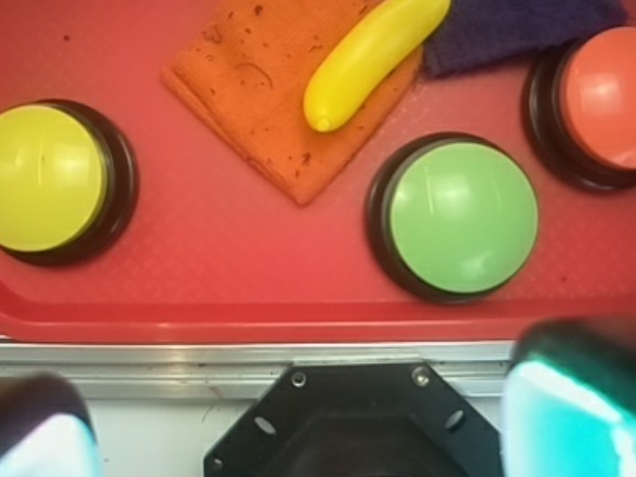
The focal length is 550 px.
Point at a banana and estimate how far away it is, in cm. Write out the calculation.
Position in the image: (374, 57)
Opposite edges: (351, 29), (393, 69)
Size in the image = √((393 − 351)² + (69 − 29)²) = 58 px
True size ≈ 2.7 cm
Distance = focal length × true size ÷ size in the image = 550 × 2.7 ÷ 58 = 25.6 cm
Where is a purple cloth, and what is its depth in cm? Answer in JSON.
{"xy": [511, 15], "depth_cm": 27.2}
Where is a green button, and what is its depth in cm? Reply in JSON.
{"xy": [454, 214], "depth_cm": 25.3}
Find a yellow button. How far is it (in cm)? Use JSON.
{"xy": [37, 179], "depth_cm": 25.0}
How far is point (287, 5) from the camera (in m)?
0.268
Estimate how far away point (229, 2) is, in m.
0.263
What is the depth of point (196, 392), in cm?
27.6
